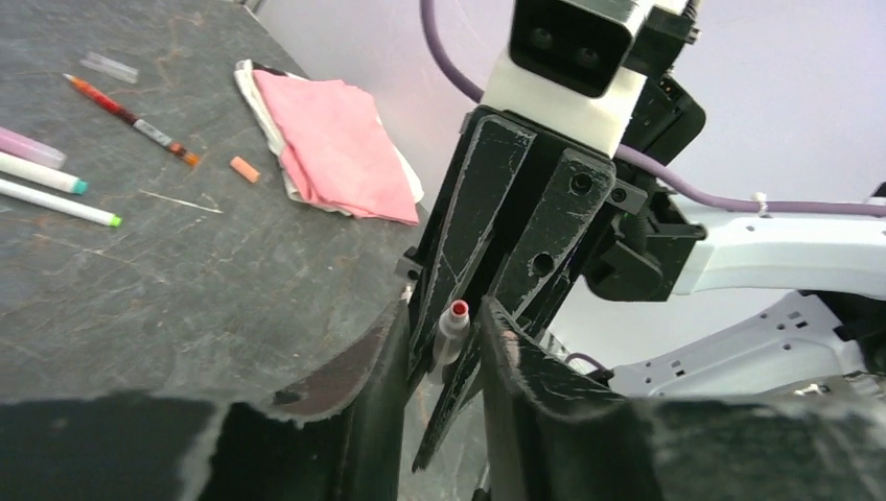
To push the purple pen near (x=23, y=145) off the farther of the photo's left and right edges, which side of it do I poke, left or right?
left
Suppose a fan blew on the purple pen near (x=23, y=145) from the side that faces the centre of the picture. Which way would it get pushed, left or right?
left
